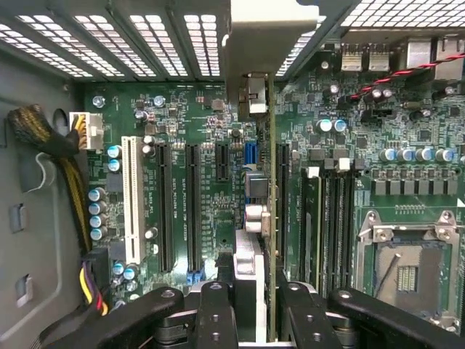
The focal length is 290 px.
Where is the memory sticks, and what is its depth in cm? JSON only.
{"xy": [312, 225], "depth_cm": 18.7}
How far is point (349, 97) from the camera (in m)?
0.18
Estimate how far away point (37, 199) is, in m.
0.16
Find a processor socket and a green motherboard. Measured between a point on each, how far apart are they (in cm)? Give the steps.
Processor socket: pixel (407, 269), depth ≈ 21.0 cm
Green motherboard: pixel (189, 131), depth ≈ 20.0 cm
Gap in the image plane ≈ 18.8 cm
Depth gap = 21.0 − 20.0 = 1.0 cm
Distance = √(gap in the image plane² + depth gap²) = √(18.8² + 1.0²) = 18.8 cm
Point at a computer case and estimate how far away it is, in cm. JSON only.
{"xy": [144, 36], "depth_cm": 12.1}
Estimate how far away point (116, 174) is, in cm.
19.6
